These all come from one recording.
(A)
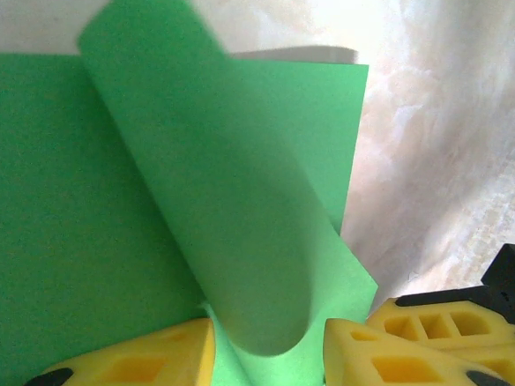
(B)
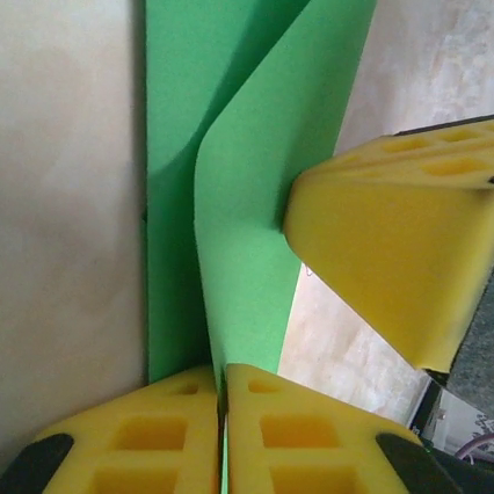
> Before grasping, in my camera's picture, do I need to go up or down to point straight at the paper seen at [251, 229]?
It's up.
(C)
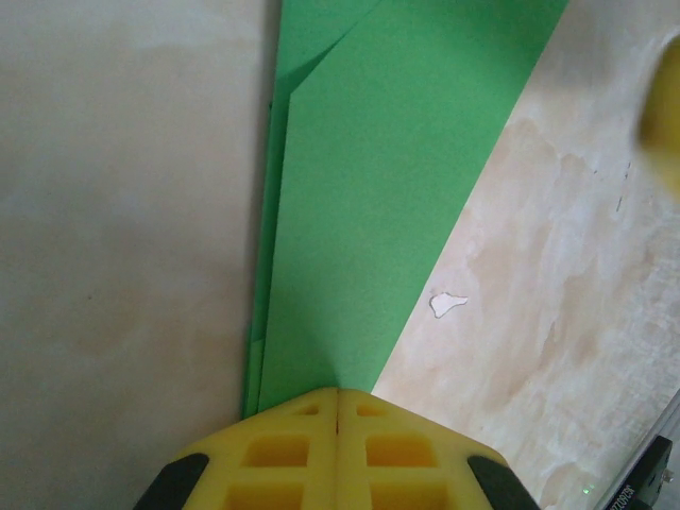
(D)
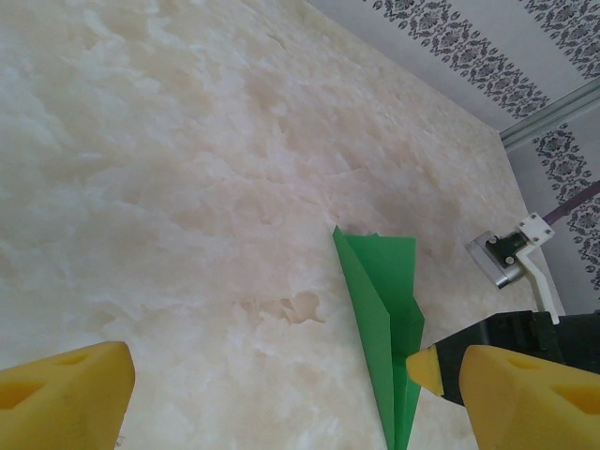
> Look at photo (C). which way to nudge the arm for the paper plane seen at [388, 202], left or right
I'd say right.
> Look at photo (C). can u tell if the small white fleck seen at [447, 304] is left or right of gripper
Right.
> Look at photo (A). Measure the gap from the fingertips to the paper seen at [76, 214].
About 2.3 inches straight-line.
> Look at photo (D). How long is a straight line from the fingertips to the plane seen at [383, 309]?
Approximately 8.6 inches.
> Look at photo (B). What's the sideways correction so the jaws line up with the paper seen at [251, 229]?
Something like 0.2 inches to the right.
